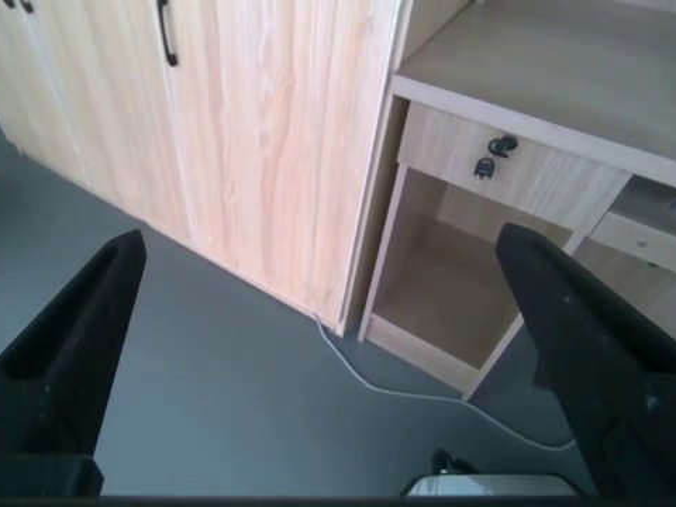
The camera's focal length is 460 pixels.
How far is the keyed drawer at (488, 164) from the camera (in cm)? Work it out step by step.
Physical size ≈ 27.7 cm
Opposite edges: (403, 136), (609, 204)
Apparent size = √((609 − 403)² + (204 − 136)²) = 217 px
Depth = focal length × physical size / apparent size = 460 × 27.7 / 217 = 58.7 cm
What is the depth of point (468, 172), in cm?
65.1
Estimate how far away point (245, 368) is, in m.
1.080
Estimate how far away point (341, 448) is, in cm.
96.8
